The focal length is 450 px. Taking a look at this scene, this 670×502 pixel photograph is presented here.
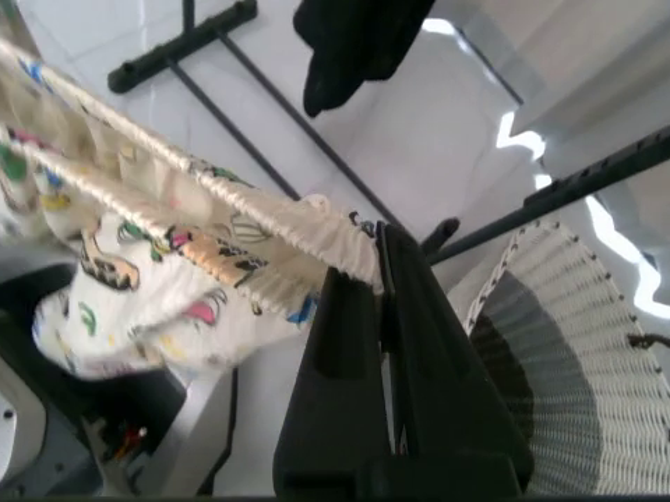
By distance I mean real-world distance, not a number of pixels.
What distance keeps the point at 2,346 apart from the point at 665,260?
4.699ft

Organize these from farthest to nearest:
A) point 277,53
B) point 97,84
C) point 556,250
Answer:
point 277,53, point 97,84, point 556,250

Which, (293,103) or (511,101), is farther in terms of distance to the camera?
(511,101)

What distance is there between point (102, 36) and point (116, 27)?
0.130 ft

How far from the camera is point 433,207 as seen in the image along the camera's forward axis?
111.3 cm

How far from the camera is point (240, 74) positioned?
1.044 metres

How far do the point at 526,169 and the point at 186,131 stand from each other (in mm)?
882

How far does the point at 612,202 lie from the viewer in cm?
122.2

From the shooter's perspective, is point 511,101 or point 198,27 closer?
point 198,27

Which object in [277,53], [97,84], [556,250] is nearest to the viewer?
[556,250]

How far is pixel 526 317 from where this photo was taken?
80.2 cm

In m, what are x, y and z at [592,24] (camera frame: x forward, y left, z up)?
(1.018, -0.584, 0.515)

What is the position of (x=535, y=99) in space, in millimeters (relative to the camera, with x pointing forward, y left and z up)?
(1149, -510, 386)

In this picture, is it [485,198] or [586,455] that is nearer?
[586,455]

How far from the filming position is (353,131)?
109.8 centimetres

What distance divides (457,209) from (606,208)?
45.4cm

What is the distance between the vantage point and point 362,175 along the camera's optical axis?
3.531 ft

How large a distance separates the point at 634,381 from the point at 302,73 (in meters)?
0.920

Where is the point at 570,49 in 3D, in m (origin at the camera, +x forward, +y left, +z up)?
(1.086, -0.568, 0.488)

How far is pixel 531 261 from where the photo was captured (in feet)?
2.388

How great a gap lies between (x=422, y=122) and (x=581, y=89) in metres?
0.369

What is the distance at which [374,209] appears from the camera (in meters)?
1.062

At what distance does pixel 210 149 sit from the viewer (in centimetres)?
97.6
